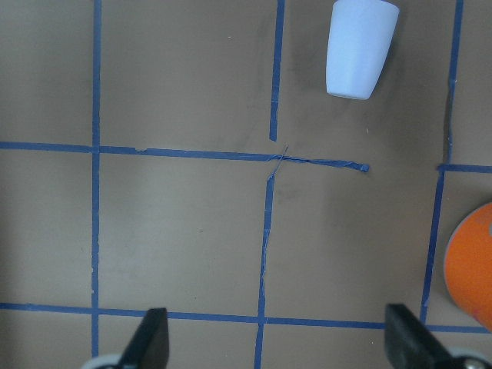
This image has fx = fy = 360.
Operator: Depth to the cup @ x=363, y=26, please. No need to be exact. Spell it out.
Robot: forty centimetres
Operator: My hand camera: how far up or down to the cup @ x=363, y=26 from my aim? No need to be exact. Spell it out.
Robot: up twenty-one centimetres
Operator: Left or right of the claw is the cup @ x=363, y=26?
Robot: right
